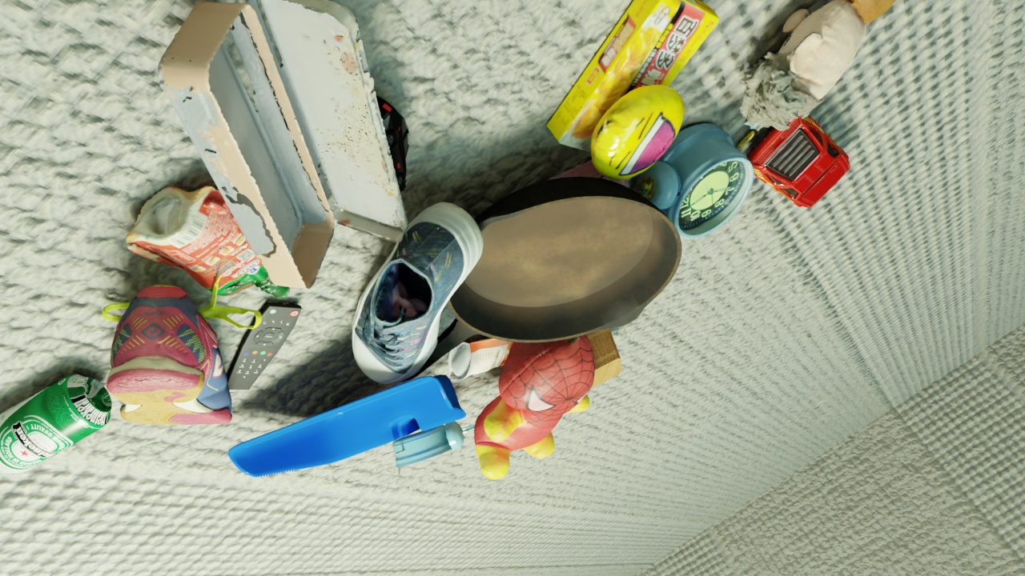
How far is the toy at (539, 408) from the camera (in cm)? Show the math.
Edges: (567, 339), (502, 478)
Actual size across the view ~ 18.3 cm
Apparent size = sqrt((567 - 502)**2 + (478 - 339)**2) = 153 px
Focal length ~ 730 px
Depth = focal length * actual size / apparent size = 730 * 18.3 / 153 = 87.3 cm
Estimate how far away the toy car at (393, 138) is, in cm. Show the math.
Edges: (380, 96), (403, 191)
Actual size across the view ~ 7.4 cm
Apparent size = sqrt((403 - 380)**2 + (191 - 96)**2) = 98 px
Depth = focal length * actual size / apparent size = 730 * 7.4 / 98 = 55.1 cm
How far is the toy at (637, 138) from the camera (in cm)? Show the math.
Edges: (597, 170), (676, 91)
Actual size across the view ~ 9.7 cm
Apparent size = sqrt((676 - 597)**2 + (170 - 91)**2) = 112 px
Depth = focal length * actual size / apparent size = 730 * 9.7 / 112 = 63.2 cm
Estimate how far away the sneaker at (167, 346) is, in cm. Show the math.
Edges: (167, 285), (167, 424)
Actual size across the view ~ 11.9 cm
Apparent size = 424 - 285 = 139 px
Depth = focal length * actual size / apparent size = 730 * 11.9 / 139 = 62.5 cm
